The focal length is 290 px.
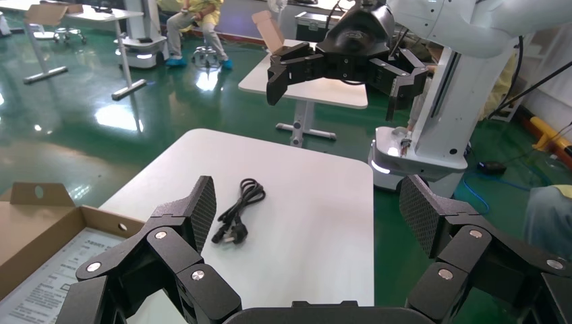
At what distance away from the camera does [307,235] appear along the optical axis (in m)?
0.627

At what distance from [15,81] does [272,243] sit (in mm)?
3901

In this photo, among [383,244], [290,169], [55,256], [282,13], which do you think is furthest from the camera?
[282,13]

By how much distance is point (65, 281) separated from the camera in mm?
472

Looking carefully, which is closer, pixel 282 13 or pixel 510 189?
pixel 510 189

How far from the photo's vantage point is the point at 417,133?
1886 mm

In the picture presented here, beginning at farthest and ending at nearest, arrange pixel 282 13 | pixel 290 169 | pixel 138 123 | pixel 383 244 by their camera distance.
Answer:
pixel 282 13, pixel 138 123, pixel 383 244, pixel 290 169

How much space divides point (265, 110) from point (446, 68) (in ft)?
5.743

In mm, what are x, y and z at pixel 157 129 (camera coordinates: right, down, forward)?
(-1088, -306, 2462)

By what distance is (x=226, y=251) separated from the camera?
1.884 ft

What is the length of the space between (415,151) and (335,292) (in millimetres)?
1615

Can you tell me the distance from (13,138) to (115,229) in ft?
7.683

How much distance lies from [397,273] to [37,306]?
150.7 centimetres

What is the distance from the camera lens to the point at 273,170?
32.70 inches

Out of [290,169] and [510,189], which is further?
[510,189]

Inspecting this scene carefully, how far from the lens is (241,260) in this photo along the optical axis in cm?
55.8

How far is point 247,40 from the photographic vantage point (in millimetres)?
4914

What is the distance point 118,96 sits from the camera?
9.453ft

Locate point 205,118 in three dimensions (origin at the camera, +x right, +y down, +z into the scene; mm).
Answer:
(-750, -434, 2701)

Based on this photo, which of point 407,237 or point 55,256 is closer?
point 55,256

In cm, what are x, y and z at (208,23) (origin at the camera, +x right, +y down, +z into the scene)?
(-97.4, -176.7, 364.1)

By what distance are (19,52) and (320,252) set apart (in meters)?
5.153

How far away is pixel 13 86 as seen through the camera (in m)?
2.956
